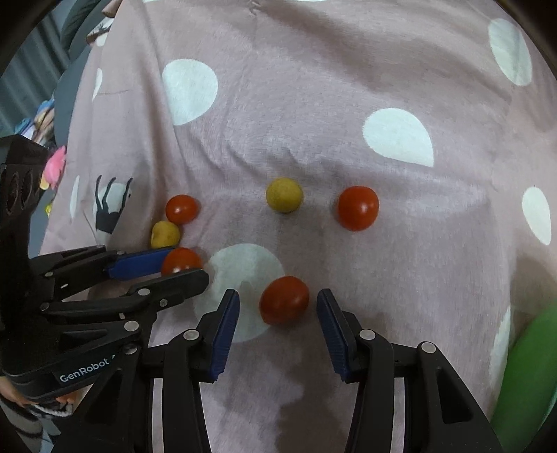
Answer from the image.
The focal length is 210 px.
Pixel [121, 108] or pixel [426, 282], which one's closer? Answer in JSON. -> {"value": "pixel [426, 282]"}
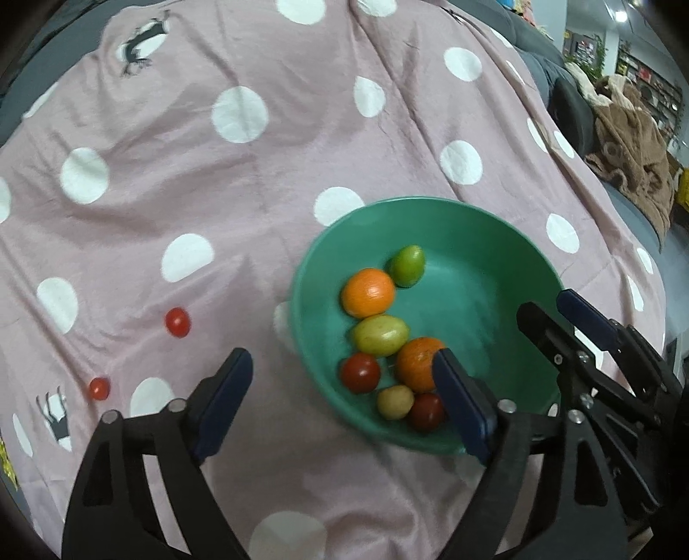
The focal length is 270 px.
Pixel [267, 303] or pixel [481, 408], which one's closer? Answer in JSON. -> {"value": "pixel [481, 408]"}
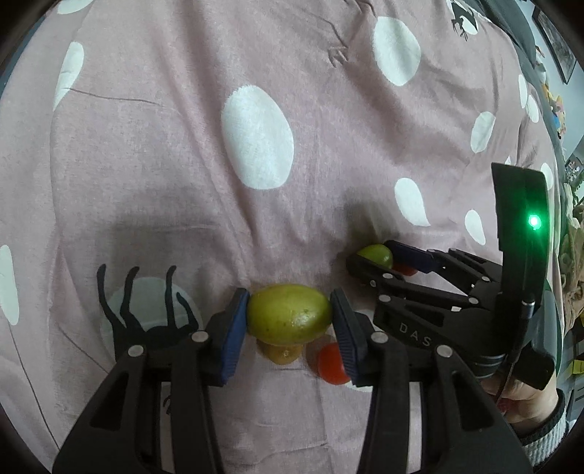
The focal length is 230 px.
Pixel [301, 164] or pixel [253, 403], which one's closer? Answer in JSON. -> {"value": "pixel [253, 403]"}
